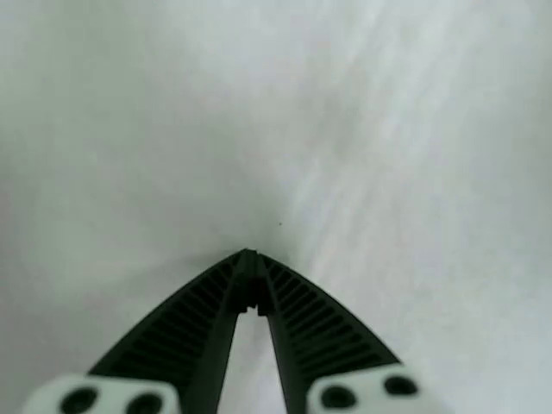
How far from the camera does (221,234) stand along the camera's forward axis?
12.3cm

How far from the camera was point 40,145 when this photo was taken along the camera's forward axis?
0.401 ft

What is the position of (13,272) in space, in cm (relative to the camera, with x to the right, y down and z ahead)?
(-8.7, 2.2, 13.0)

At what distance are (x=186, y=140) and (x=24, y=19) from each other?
0.060 m

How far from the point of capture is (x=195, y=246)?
0.124 metres

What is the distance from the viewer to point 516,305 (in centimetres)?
12.1

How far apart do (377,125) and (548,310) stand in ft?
0.256

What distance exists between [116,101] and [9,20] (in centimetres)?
4.0

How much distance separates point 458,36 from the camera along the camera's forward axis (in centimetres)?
10.9

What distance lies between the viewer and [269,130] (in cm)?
11.7

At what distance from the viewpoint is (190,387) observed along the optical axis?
75mm

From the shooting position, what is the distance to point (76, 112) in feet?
0.393

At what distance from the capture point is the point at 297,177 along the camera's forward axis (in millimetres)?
119

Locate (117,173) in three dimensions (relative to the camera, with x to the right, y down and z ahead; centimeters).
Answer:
(-4.9, -1.0, 12.2)

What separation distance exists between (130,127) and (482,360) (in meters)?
0.132

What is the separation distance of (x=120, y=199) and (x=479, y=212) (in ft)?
0.362

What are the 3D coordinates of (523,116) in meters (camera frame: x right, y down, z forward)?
(0.071, -0.026, 0.112)

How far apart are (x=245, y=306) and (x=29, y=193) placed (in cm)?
7.8
